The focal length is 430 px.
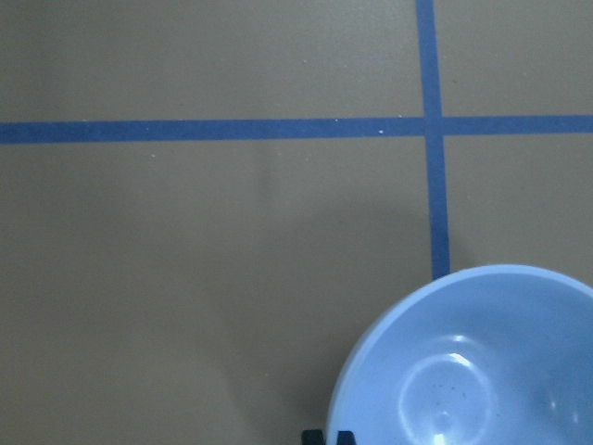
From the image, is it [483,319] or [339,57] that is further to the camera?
[339,57]

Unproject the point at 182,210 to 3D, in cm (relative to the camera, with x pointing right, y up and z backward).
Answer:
(-5.5, 0.7, -20.8)

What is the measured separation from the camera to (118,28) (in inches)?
8.13

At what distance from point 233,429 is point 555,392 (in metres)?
0.150

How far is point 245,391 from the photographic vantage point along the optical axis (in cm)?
20.9

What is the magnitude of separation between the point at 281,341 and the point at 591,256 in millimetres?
177

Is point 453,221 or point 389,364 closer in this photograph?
point 389,364

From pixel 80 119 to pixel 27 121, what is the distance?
2.3 centimetres

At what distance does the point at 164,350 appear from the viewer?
0.205 m

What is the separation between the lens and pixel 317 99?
0.219 meters

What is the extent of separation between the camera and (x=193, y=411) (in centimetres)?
20.6

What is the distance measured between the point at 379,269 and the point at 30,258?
0.548 ft

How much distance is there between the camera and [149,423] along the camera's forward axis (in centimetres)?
20.3

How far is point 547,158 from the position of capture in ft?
0.771

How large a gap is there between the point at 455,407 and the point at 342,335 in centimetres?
6.1

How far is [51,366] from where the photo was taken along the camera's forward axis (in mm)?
198

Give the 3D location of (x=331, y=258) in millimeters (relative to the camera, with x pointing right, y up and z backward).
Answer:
(18, -17, -217)

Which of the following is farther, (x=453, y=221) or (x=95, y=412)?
(x=453, y=221)

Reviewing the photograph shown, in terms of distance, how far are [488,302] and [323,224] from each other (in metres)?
0.083

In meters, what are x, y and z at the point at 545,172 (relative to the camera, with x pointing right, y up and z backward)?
(0.136, 0.028, -0.235)

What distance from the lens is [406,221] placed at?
223 millimetres
